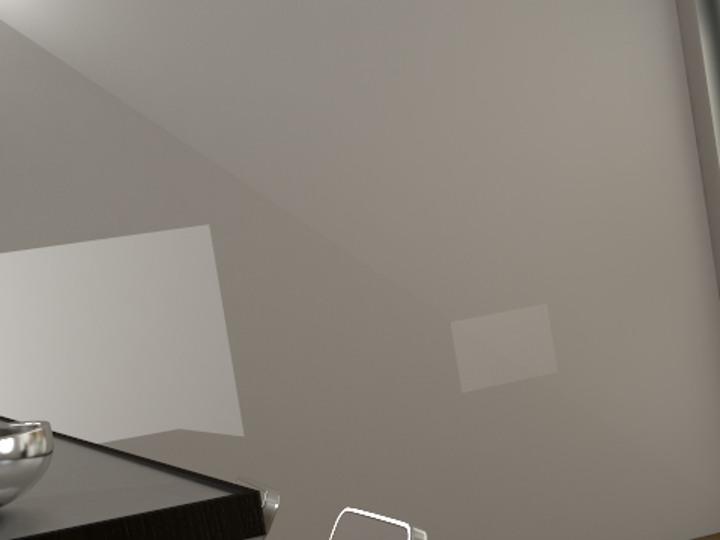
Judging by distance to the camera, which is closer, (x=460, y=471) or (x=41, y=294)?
(x=41, y=294)

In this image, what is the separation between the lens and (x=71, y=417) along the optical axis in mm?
4926

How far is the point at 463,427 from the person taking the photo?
18.3 feet

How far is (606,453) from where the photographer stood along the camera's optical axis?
5.84m

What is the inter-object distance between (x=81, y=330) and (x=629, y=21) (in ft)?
9.19

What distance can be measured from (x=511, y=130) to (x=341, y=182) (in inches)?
32.5

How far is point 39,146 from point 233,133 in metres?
0.77

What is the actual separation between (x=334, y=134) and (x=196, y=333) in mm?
995

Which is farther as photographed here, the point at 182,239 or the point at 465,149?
the point at 465,149

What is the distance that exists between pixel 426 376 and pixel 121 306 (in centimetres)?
132

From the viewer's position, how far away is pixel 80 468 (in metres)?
2.11

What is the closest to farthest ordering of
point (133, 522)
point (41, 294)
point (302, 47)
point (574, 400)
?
point (133, 522), point (41, 294), point (302, 47), point (574, 400)

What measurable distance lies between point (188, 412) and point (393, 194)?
1.24 m

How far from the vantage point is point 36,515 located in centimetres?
167

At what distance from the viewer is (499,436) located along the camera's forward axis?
564 cm

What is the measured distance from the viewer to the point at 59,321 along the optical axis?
16.2 ft

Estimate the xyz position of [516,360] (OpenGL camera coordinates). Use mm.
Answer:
(657, -382, -5696)

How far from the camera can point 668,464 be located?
596 cm

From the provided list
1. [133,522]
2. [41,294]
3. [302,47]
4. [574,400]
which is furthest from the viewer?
[574,400]

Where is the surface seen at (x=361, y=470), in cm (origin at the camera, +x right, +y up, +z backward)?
(0, -81, -538)

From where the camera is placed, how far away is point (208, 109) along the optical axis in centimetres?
522

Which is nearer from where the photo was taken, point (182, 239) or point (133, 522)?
point (133, 522)

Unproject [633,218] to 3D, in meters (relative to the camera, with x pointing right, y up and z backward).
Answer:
(1.19, 0.22, -5.97)
